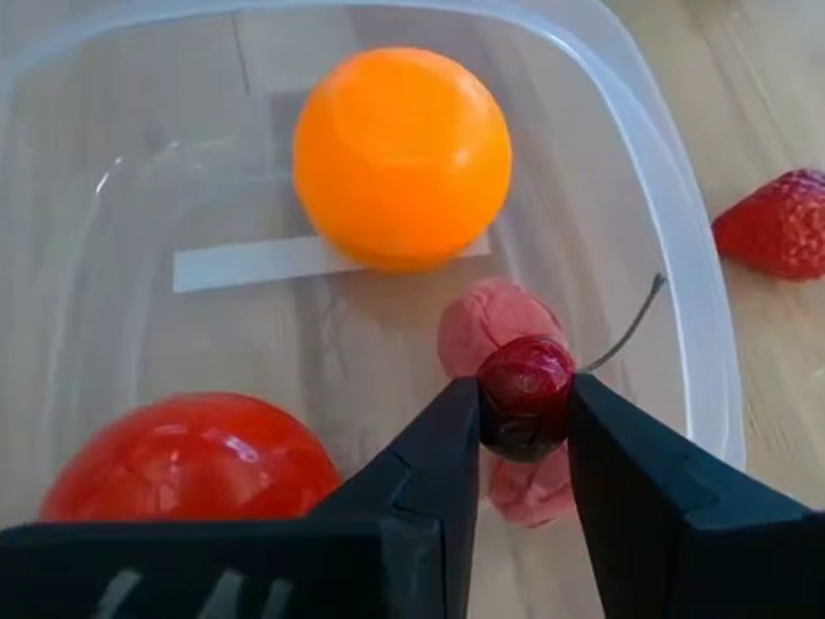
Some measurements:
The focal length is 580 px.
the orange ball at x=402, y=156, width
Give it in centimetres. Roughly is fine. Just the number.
5
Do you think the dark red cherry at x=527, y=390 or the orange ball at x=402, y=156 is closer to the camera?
dark red cherry
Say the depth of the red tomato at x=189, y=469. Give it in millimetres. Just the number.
93
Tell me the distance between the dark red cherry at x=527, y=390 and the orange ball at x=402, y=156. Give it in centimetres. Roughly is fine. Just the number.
6
